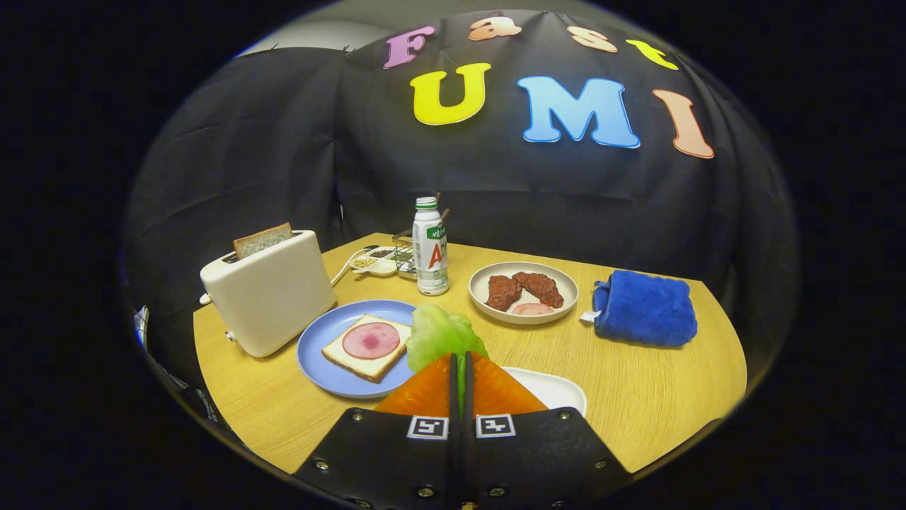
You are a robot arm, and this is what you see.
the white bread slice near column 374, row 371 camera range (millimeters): 226
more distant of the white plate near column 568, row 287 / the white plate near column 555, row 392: white plate near column 568, row 287
